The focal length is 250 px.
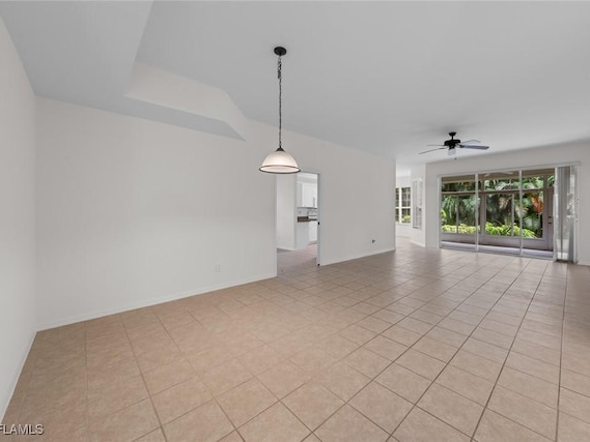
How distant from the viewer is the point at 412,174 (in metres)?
9.71

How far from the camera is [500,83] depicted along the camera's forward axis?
302 cm

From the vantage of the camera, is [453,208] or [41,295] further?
[453,208]

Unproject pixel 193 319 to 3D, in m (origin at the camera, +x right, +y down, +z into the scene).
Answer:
(-1.17, 1.15, 3.00)

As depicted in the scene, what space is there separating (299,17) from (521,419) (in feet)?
10.4

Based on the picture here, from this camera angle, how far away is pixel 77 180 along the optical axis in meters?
2.98

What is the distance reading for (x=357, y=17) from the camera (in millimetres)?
2015

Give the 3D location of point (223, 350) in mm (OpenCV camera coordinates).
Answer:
(-645, 1184, 2336)

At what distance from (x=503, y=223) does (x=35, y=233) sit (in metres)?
11.0

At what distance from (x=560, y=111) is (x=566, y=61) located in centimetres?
185

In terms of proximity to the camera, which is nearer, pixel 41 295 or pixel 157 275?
pixel 41 295

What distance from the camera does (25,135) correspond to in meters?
2.38

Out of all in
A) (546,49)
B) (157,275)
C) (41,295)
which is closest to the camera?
(546,49)

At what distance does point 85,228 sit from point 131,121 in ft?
4.66

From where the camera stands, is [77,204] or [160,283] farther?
[160,283]

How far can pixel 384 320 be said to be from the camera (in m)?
2.87

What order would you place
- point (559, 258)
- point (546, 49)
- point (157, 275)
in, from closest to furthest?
point (546, 49) < point (157, 275) < point (559, 258)

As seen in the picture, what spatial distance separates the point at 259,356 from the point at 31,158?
9.67ft

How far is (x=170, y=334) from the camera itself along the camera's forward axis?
8.64 feet

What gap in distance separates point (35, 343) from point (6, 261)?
3.85 ft

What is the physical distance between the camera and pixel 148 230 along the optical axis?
346 cm

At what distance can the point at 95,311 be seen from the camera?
308cm

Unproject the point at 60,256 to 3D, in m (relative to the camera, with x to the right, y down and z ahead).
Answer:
(-2.57, 0.39, 2.89)
